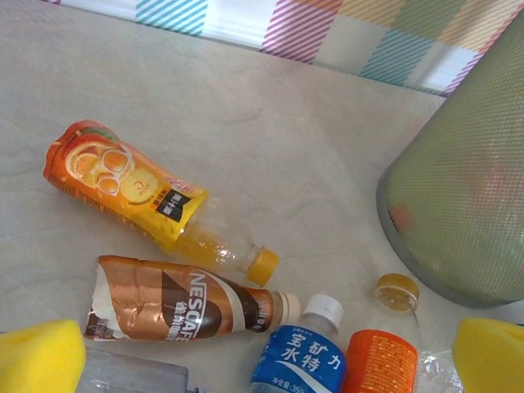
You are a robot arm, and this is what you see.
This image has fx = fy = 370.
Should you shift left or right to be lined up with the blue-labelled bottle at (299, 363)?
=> right
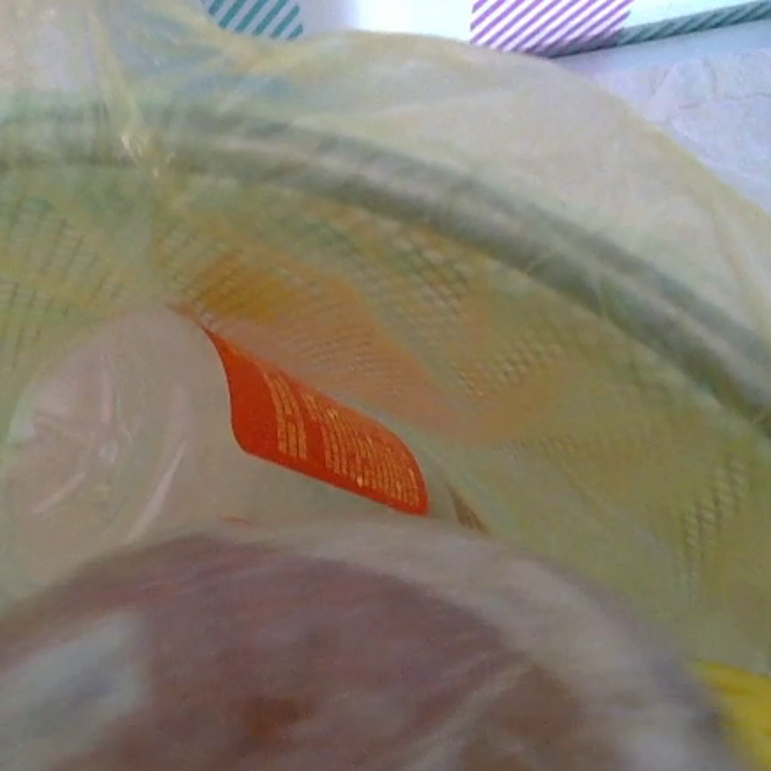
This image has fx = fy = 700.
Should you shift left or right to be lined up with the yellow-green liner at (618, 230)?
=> right
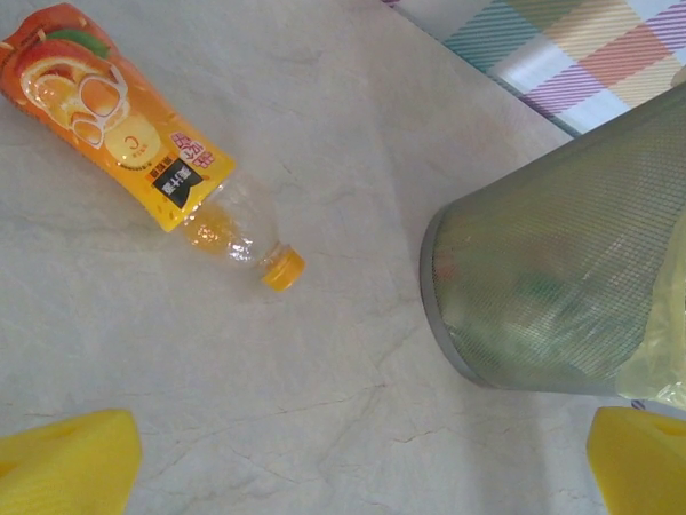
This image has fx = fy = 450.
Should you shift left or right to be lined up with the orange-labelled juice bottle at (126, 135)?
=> left
